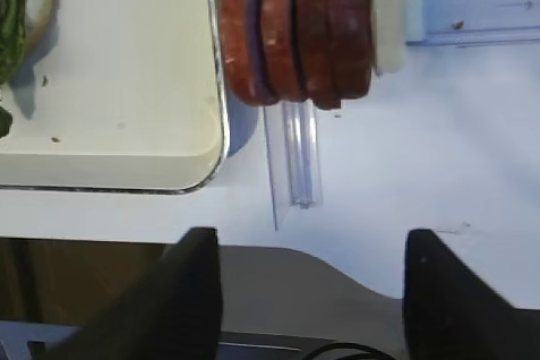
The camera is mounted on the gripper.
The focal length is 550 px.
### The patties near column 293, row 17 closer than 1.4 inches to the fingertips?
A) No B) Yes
A) No

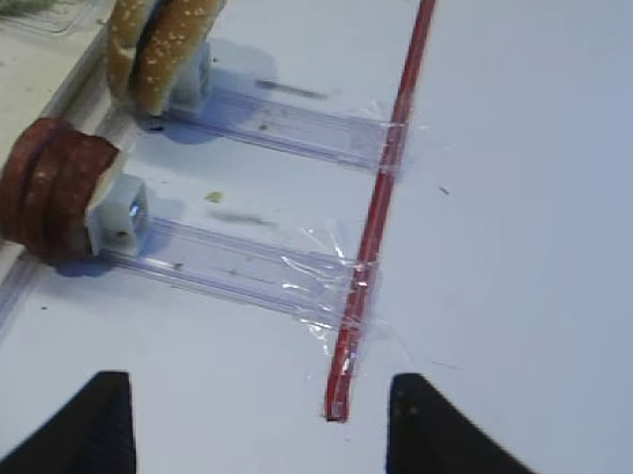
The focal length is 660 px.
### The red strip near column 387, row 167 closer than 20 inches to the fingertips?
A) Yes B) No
A) Yes

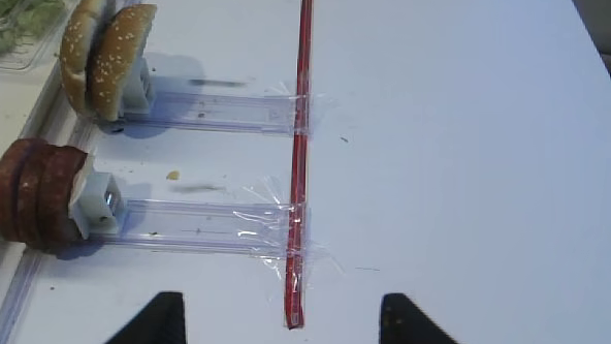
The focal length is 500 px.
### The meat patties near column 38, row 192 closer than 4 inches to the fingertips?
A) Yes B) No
B) No

